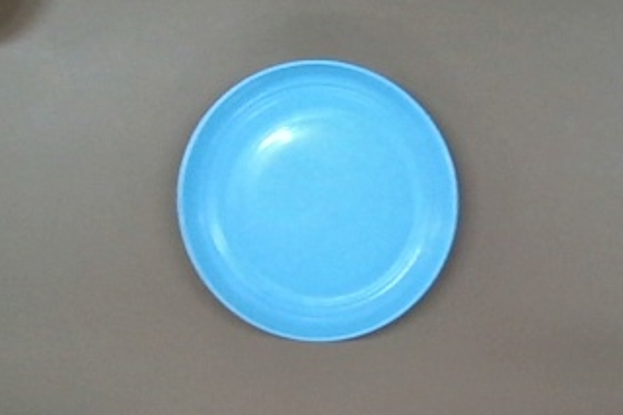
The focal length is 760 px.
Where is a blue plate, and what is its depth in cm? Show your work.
Location: (318, 188)
Opposite edges: (178, 200), (456, 200)
Apparent size = 456 − 178 = 278 px
True size ≈ 20.0 cm
Distance = focal length × true size ÷ apparent size = 760 × 20.0 ÷ 278 = 54.7 cm
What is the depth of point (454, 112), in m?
0.545
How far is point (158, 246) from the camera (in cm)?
56.9
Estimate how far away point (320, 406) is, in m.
0.588
